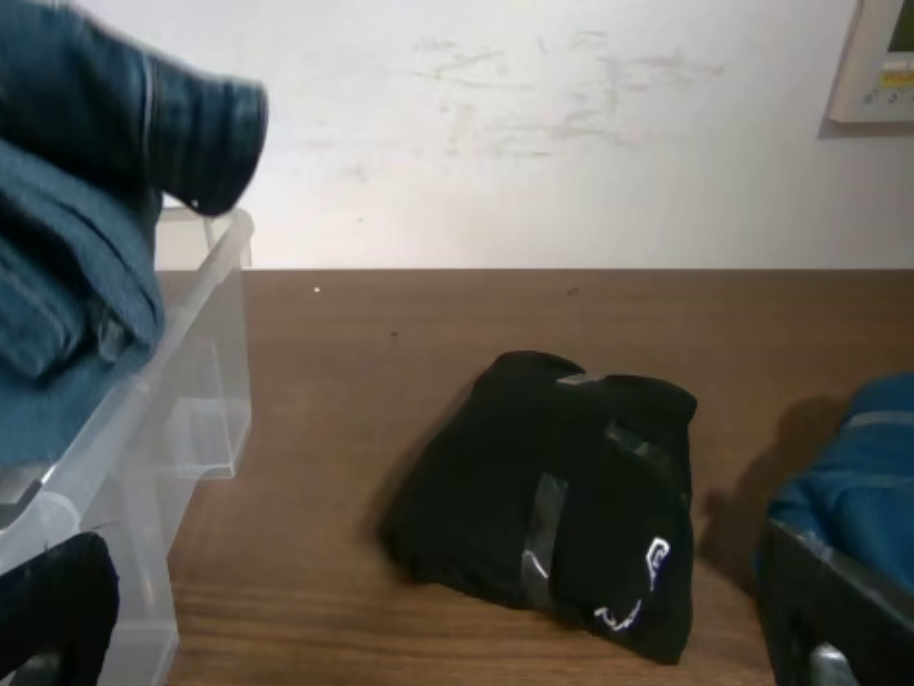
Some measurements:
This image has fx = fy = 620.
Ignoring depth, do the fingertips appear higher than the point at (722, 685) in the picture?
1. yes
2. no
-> 1.
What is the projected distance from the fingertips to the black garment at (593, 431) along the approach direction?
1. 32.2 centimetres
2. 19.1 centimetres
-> 2.
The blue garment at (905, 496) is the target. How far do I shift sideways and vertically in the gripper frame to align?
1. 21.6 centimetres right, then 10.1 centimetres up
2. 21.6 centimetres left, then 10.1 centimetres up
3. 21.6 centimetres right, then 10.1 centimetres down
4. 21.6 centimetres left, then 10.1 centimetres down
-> 3.
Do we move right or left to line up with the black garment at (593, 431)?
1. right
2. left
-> 1.
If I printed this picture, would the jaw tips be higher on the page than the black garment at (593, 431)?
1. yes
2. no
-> 2.
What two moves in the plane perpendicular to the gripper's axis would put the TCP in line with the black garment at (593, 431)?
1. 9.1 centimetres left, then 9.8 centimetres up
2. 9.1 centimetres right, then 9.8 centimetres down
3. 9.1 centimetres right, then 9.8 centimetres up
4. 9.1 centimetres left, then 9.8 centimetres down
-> 2.
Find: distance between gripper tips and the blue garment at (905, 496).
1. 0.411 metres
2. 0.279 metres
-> 2.
